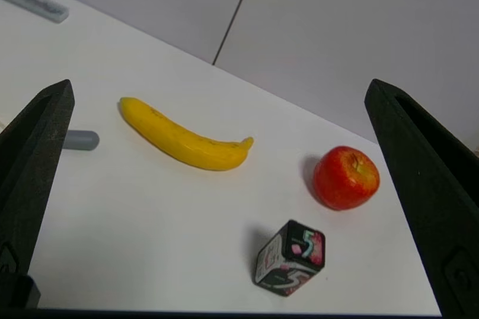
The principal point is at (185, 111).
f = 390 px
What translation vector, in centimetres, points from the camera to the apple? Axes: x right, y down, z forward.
[20.5, 8.3, 49.0]
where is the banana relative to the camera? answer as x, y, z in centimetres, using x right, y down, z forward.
[2.8, 5.6, 49.8]
